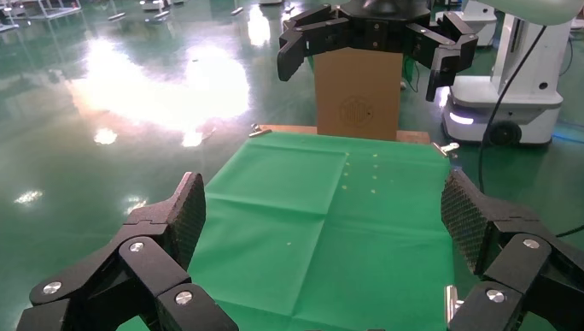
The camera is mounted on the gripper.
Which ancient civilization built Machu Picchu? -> Machu Picchu was built by the Inca civilization.
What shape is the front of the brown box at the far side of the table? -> The front of the box looks rectangular.
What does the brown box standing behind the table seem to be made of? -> Cardboard
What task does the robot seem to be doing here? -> The grippers are held open over a cloth-covered table, but it isn't clear what task they're about to do.
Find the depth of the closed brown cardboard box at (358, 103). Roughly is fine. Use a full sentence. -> The range from the camera to the closed brown cardboard box at (358, 103) is 1.5 metres.
